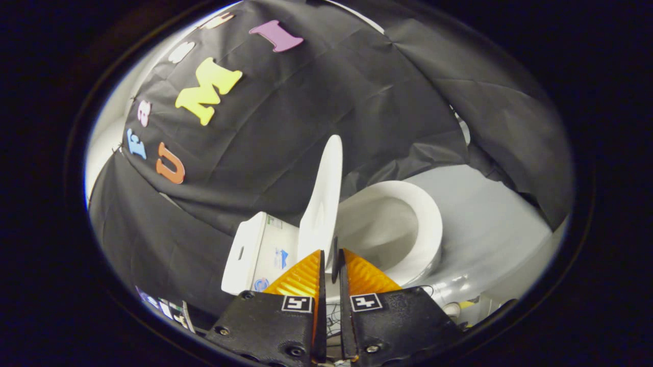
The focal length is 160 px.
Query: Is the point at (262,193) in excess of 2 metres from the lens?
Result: nope
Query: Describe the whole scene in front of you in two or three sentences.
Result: A white toilet with a raised lid stands on a pale, shiny floor, with its tank to the left of the bowl. Black cloth covers the surroundings, and colorful letters, including a yellow M and a purple I, are attached to it. My gripper's two jaws, with orange parts and black-and-white markers, are at the bottom of the view.
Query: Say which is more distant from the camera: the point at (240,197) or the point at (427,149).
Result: point at (240,197)
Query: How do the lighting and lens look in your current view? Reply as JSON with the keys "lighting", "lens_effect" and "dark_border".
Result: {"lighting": "bright enough to see clearly", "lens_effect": "fisheye distortion", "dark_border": true}
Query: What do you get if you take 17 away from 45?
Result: 28
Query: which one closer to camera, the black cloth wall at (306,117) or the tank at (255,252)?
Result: tank
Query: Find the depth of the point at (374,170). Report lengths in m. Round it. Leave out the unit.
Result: 1.07
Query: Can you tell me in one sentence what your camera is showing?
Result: My gripper is in front of a white toilet with its lid raised, and black cloth with colorful letters on it hangs behind.
